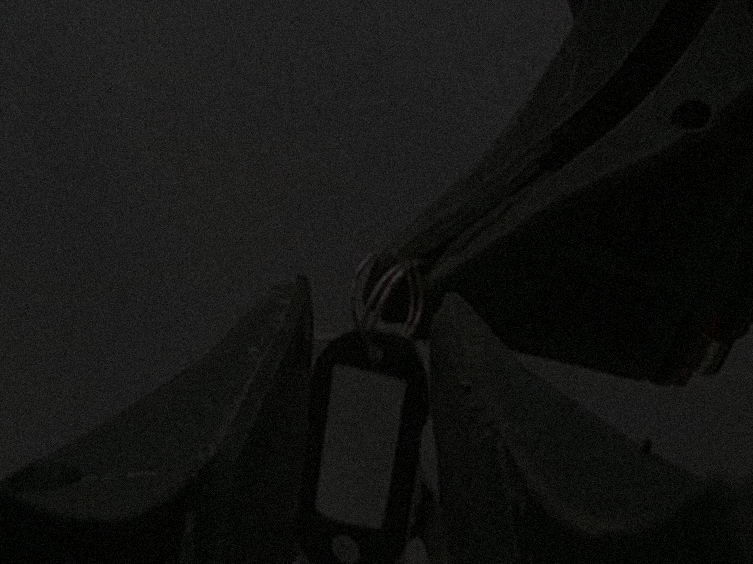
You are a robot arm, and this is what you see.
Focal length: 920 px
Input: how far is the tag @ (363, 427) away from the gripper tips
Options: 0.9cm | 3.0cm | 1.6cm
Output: 3.0cm
